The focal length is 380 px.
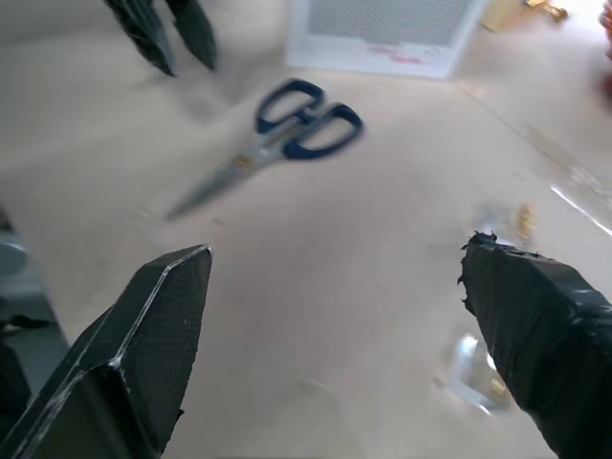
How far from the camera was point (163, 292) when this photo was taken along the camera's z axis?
0.238ft

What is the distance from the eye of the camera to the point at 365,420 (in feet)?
0.641

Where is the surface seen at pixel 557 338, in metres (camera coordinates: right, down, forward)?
(0.045, 0.020, 0.066)

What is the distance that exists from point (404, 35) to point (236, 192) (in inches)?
8.32

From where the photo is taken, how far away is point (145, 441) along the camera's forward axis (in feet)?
0.212

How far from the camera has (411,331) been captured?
225 mm

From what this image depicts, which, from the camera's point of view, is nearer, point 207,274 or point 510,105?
point 207,274

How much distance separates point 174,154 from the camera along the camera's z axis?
275mm

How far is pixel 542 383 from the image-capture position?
0.229 ft

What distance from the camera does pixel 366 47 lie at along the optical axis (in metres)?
0.339

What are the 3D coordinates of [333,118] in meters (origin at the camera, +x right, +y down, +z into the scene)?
(0.028, -0.093, 0.321)

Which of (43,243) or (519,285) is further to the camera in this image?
(43,243)

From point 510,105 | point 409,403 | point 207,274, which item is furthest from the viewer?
point 510,105

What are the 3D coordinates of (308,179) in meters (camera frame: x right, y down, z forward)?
(0.006, -0.036, 0.280)

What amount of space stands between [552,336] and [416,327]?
167 mm

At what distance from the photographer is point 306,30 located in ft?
1.055

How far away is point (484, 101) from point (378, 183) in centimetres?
16.8

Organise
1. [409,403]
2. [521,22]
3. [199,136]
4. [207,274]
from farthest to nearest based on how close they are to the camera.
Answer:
1. [521,22]
2. [199,136]
3. [409,403]
4. [207,274]

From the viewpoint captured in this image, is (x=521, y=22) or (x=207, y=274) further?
(x=521, y=22)

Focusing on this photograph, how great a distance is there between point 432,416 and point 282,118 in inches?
9.25

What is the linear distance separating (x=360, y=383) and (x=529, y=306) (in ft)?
0.489

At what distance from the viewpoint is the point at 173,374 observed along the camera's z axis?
7.5 cm

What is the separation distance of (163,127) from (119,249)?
10.6 cm
